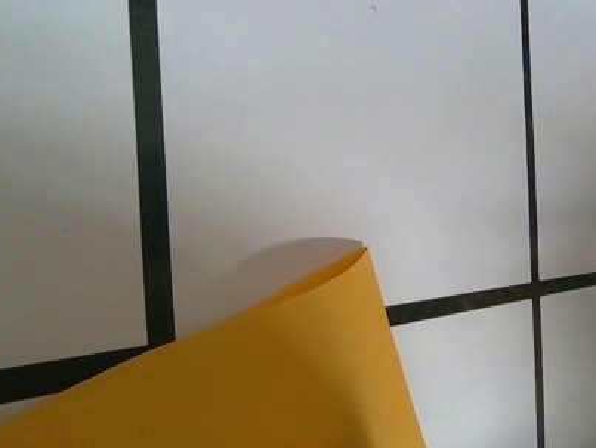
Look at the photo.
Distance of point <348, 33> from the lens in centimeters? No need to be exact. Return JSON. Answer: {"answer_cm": 11}
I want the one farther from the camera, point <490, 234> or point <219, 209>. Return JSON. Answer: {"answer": "point <490, 234>"}
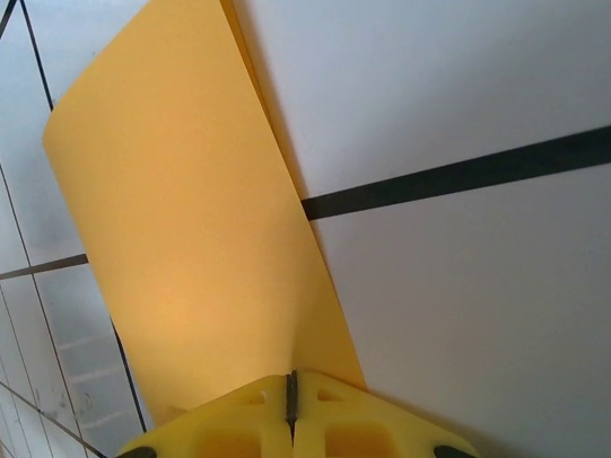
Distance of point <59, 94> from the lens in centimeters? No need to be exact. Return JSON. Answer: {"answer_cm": 15}
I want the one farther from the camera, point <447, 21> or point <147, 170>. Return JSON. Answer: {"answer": "point <147, 170>"}
